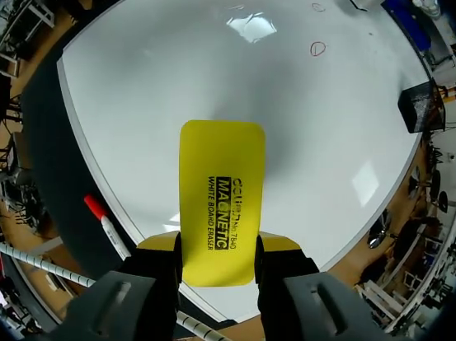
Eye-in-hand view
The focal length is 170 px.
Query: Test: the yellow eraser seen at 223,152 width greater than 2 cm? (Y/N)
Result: Y
